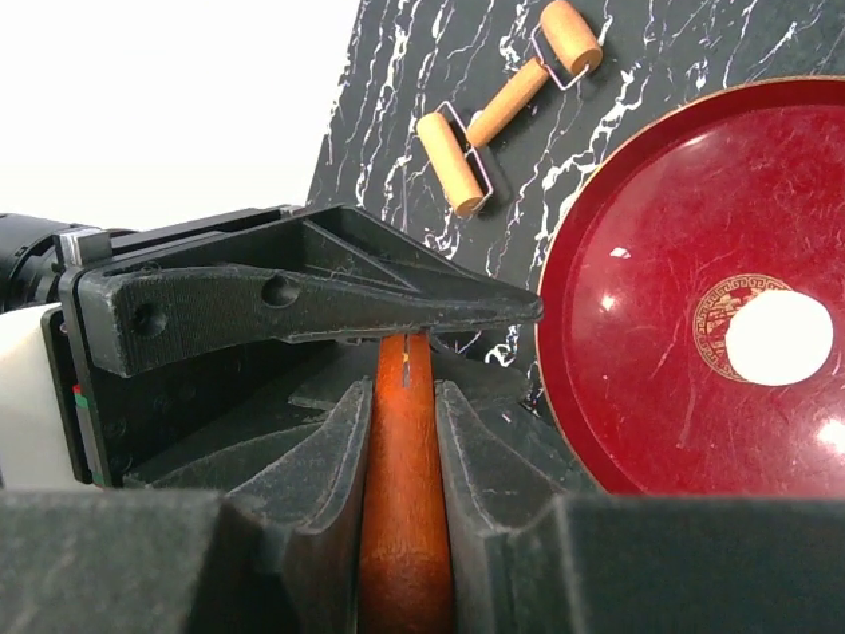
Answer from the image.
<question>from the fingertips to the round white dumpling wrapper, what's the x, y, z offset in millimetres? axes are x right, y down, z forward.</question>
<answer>(236, -13, 208)</answer>
